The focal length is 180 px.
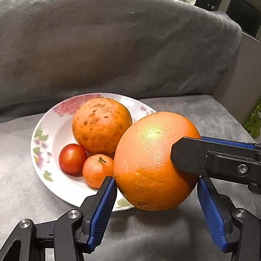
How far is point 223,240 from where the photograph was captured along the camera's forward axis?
0.187 ft

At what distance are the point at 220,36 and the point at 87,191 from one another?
35.4 cm

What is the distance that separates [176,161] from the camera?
0.091 meters

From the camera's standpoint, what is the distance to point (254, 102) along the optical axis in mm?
562

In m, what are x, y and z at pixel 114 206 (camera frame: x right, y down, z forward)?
(-0.016, 0.069, 0.150)

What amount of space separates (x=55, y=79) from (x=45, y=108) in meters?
0.057

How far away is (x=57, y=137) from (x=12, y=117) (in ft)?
0.360

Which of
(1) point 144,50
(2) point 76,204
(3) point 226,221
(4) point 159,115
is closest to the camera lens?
(3) point 226,221

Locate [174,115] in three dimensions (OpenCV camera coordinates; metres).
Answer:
(0.030, -0.010, 0.117)

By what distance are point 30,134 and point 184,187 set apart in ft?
0.715

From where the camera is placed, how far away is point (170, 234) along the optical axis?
15.7cm

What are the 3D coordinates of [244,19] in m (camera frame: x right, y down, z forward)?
(0.975, -1.029, 1.110)

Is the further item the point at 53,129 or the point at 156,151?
the point at 53,129

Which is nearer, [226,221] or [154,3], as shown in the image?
[226,221]

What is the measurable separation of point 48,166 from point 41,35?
0.511 feet

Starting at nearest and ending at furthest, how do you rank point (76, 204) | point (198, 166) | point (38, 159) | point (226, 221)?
1. point (226, 221)
2. point (198, 166)
3. point (76, 204)
4. point (38, 159)

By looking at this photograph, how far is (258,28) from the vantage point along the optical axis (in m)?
1.219

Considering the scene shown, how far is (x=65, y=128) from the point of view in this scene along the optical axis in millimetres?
227

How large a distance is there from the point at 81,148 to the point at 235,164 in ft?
0.524

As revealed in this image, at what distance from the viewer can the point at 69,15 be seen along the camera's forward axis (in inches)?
7.00

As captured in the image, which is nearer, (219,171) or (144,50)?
(219,171)

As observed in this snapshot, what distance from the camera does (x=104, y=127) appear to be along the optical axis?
18.1 centimetres

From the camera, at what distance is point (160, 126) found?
11.0 centimetres
